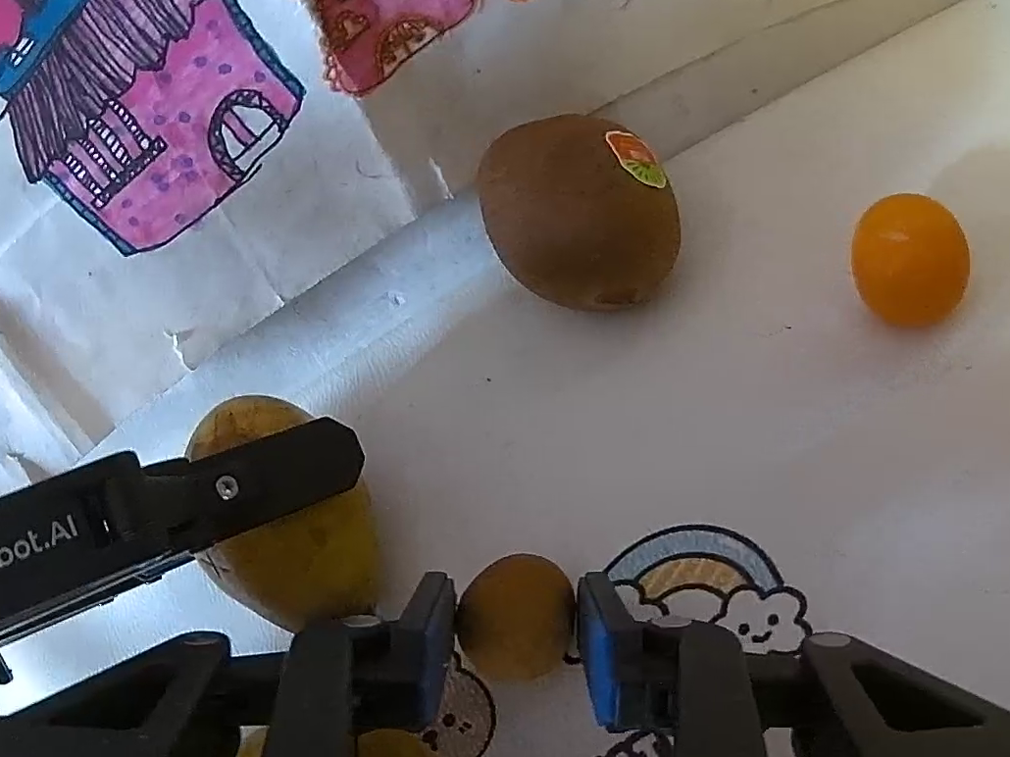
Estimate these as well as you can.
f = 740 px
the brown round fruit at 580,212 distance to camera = 19.2 centimeters
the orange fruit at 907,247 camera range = 16.2 centimeters
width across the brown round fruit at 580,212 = 5.4 centimeters
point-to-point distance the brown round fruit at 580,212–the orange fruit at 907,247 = 8.7 centimeters
